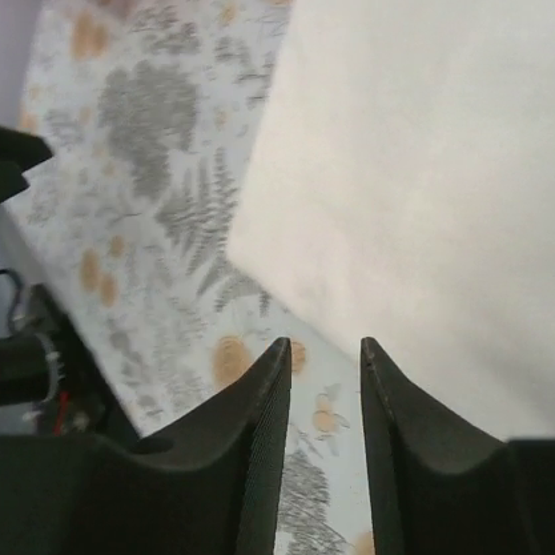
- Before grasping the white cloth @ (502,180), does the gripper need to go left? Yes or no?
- no
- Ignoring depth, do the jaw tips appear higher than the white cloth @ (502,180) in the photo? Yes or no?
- no
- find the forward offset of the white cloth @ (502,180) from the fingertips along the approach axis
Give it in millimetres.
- around 73 mm
